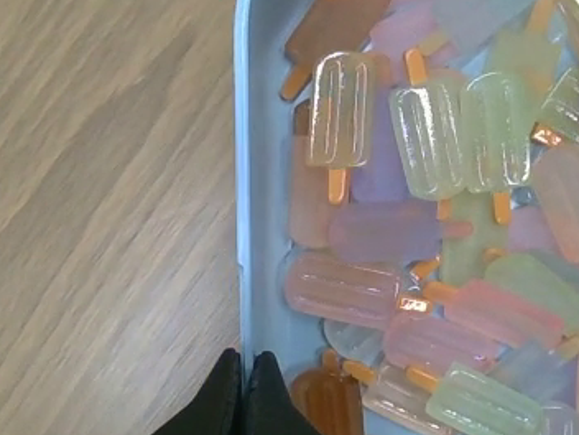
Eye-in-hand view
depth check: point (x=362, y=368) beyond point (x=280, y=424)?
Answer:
Yes
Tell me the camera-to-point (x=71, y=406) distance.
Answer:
About 18.7cm
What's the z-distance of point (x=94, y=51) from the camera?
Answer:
About 18.1cm
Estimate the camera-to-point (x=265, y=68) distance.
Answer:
About 16.5cm
